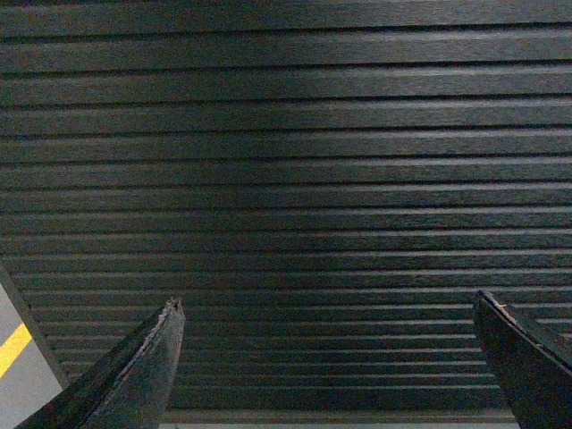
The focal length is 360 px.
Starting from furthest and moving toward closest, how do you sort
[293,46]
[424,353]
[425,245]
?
[424,353]
[425,245]
[293,46]

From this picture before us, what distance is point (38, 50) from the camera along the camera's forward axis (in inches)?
9.74

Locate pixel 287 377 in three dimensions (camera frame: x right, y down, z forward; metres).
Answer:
(-0.008, 0.175, 0.407)

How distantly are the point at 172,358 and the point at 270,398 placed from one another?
1.268 feet

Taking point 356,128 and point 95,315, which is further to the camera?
point 95,315

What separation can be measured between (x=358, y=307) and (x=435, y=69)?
0.221 m

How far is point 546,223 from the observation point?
0.308 m

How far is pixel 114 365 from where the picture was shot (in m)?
0.073

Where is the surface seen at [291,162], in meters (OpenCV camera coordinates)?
(-0.002, -0.047, 0.282)

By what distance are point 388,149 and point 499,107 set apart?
8.2 centimetres

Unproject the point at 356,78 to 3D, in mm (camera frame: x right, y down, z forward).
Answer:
(43, -101, 250)

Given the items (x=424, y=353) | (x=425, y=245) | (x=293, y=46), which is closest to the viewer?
(x=293, y=46)

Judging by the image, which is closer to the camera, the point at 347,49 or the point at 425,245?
the point at 347,49

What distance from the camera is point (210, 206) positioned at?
30.2cm

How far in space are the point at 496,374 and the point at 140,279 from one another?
31.8 centimetres

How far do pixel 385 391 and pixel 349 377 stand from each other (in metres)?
0.049

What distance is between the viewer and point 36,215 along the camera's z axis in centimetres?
31.3

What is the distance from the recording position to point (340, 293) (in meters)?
0.347

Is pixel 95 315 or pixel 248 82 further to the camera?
pixel 95 315

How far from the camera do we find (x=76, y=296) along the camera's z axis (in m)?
0.357

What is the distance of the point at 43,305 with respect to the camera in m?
0.365

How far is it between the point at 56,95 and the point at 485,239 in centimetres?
36.2

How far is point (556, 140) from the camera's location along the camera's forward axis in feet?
0.888
